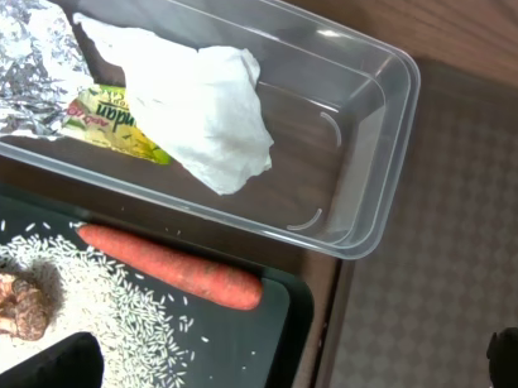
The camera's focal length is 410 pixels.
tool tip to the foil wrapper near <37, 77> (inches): 11
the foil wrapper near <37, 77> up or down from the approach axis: up
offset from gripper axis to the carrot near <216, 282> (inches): 2 to the left, then 4 down
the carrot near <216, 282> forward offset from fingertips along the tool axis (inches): 6
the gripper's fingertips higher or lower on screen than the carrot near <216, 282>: lower
